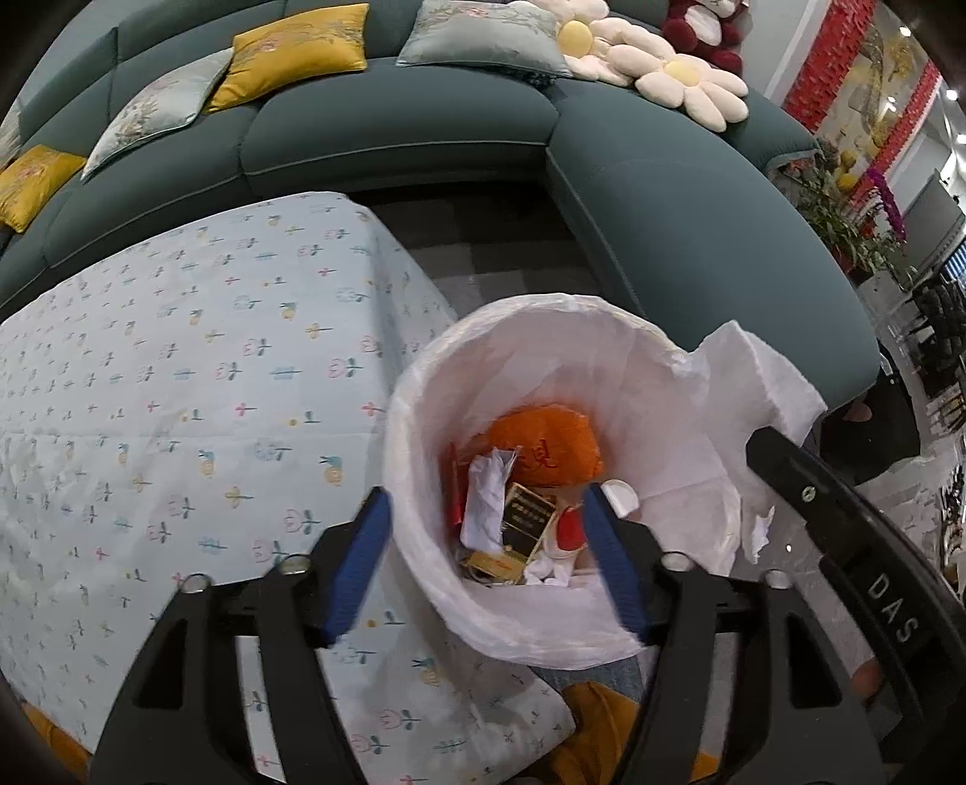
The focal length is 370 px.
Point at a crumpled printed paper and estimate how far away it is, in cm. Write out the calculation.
Pixel: (483, 483)
Edges: (479, 551), (493, 450)
Size in the image = sqrt((493 - 479)^2 + (551 - 450)^2) = 102 px
Physical size: about 10.0 cm
Depth = focal length * physical size / size in the image = 370 * 10.0 / 102 = 36.3 cm
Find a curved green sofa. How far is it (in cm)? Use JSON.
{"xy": [694, 211], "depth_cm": 49.7}
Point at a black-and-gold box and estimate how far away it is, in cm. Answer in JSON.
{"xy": [528, 519], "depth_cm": 34.6}
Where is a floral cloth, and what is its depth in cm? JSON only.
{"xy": [180, 393], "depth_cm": 21.8}
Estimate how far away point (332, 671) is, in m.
0.158
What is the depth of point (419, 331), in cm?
43.6
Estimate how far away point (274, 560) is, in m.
0.183
